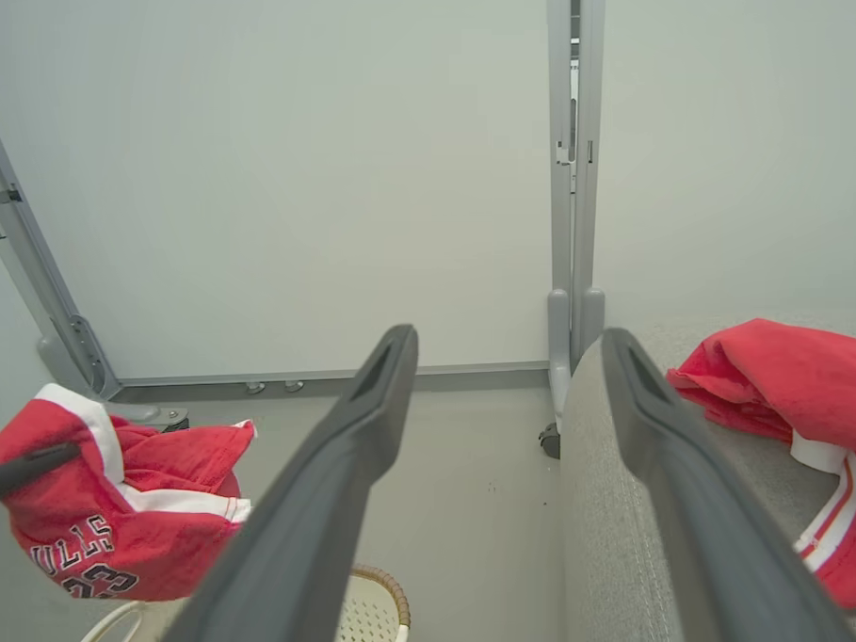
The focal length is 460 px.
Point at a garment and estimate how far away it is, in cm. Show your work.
Position in the image: (125, 521)
Opposite edges: (98, 597), (131, 424)
Apparent span = sqrt((131 - 98)**2 + (597 - 424)**2) = 176 px
Actual span ~ 11.0 cm
Distance from the camera = focal length * actual span / apparent span = 460 * 11.0 / 176 = 28.8 cm
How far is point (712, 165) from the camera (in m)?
0.752
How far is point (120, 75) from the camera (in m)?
0.701
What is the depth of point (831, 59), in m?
0.679
